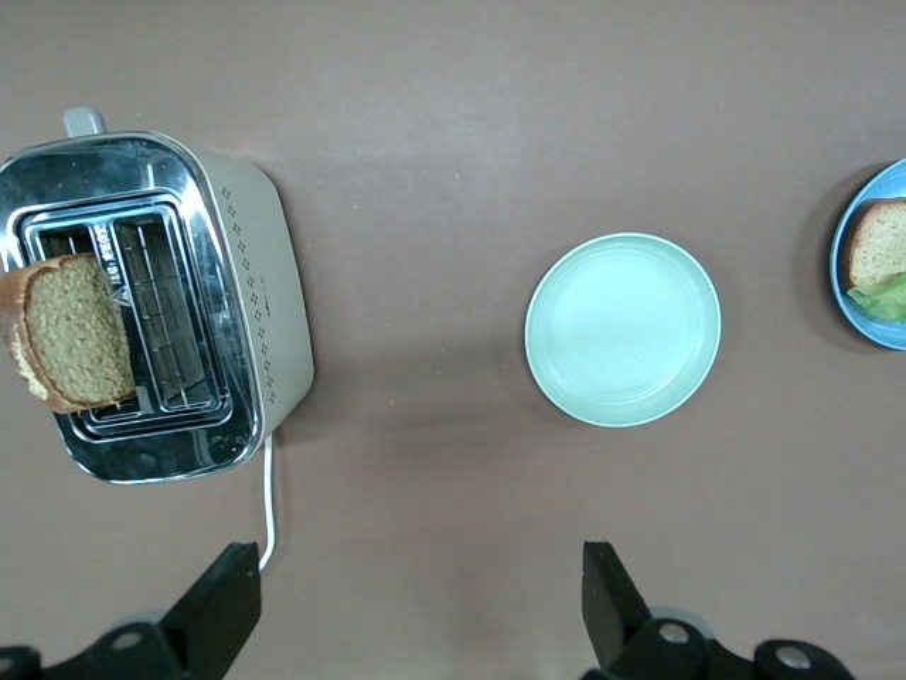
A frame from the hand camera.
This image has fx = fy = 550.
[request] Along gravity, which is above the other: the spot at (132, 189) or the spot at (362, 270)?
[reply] The spot at (132, 189).
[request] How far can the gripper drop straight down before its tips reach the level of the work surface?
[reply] 417 millimetres.
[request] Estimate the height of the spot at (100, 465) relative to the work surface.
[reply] 184 millimetres.
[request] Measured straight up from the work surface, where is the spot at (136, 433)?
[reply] 183 millimetres.
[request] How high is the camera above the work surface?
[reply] 565 millimetres.
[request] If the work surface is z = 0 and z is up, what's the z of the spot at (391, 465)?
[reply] 0 millimetres.
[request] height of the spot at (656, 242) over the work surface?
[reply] 20 millimetres.
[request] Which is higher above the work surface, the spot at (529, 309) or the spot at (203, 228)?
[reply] The spot at (203, 228).
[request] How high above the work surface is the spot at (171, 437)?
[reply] 183 millimetres.
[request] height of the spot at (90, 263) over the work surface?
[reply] 172 millimetres.
